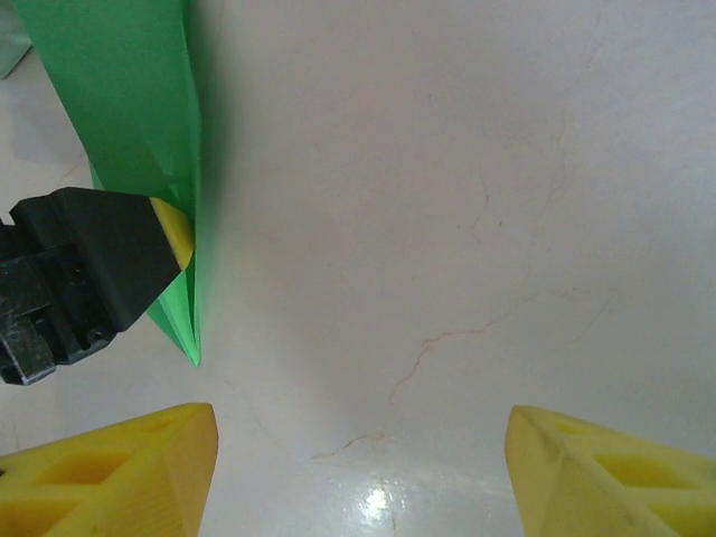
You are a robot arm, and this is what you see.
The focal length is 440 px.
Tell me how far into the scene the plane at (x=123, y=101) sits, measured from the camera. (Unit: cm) about 21.7 cm
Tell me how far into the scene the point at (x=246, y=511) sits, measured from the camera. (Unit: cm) about 22.8 cm
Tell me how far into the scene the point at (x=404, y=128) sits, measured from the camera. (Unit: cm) about 15.4 cm
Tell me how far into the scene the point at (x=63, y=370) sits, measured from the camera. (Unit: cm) about 35.9 cm
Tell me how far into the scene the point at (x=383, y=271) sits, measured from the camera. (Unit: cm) about 16.5 cm
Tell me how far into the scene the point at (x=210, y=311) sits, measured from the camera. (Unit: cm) about 23.1 cm
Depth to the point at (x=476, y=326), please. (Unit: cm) about 14.5 cm
